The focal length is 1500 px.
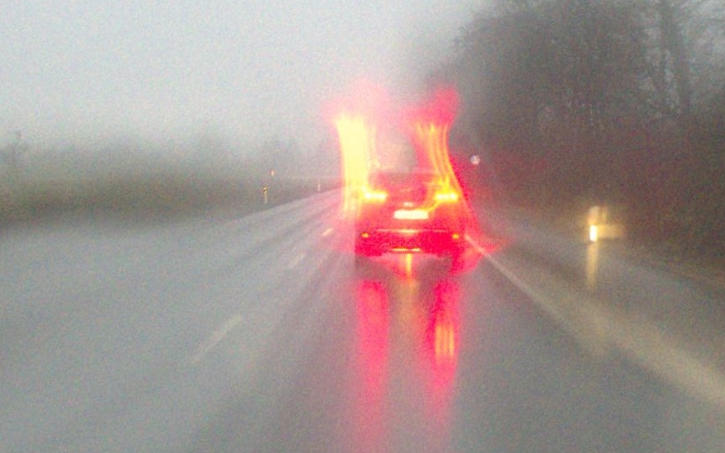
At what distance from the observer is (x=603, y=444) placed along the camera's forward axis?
8323 mm

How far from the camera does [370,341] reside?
22502 millimetres

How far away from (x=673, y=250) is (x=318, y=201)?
36.8 feet

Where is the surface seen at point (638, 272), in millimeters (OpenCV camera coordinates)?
(3600, 575, 19466)

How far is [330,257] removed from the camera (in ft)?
74.0

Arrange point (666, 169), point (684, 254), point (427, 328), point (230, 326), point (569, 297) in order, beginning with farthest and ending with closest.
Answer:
point (666, 169), point (684, 254), point (427, 328), point (569, 297), point (230, 326)

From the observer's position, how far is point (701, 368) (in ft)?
42.5

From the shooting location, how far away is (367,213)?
2260cm

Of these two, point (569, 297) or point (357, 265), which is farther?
point (357, 265)

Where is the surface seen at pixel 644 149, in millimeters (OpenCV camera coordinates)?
(7435, -1911, 39107)

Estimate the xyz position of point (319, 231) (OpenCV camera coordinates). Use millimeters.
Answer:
(-630, 74, 22476)

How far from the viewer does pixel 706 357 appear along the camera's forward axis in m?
13.8

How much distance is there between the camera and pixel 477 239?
22674 millimetres

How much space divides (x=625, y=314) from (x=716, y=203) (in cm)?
1208

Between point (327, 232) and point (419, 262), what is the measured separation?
1.45 m

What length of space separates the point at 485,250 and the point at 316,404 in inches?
504

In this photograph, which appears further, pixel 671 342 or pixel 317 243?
pixel 317 243

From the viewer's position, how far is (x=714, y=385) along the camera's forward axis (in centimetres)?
1162

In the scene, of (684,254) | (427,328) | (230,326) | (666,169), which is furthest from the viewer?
(666,169)

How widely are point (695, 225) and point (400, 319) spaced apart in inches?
458

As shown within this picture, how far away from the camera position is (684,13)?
3878 centimetres

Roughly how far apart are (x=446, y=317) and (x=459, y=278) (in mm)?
607
